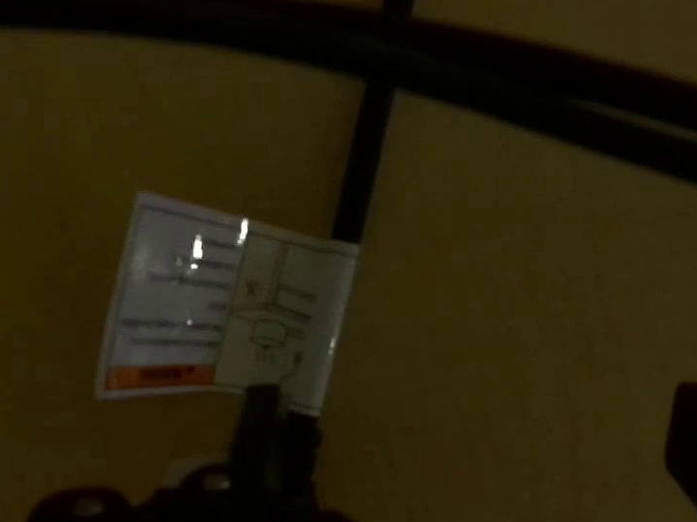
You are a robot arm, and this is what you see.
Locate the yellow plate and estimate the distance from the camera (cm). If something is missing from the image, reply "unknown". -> unknown
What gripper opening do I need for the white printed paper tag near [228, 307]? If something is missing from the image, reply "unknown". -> 5.8 centimeters
